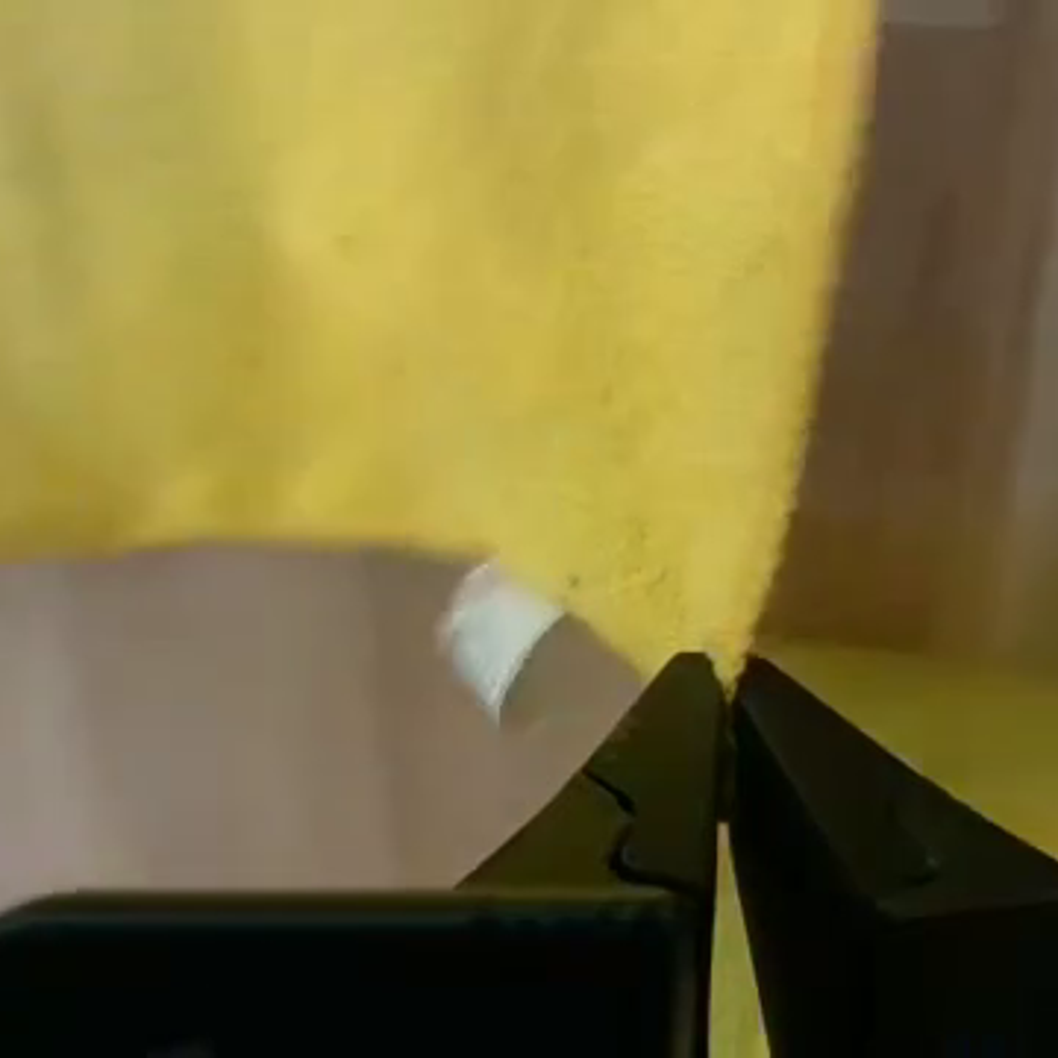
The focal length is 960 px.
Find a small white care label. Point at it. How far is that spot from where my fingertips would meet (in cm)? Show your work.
Where the fingertips would meet: pixel (736, 704), depth ~ 11.0 cm
Small white care label: pixel (495, 627), depth ~ 17.5 cm
Ahead = object depth - fingertip depth = 17.5 - 11.0 = 6.5 cm
Right of the fingertips ~ -3.8 cm
Down from the fingertips ~ -0.3 cm
Total distance = sqrt(ahead**2 + right**2 + down**2) = sqrt(6.5**2 + (-3.8)**2 + (-0.3)**2) = 7.5 cm
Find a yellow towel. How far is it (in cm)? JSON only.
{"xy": [186, 268], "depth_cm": 15.4}
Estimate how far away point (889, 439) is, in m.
0.16
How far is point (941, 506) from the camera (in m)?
0.17
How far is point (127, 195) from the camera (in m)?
0.15
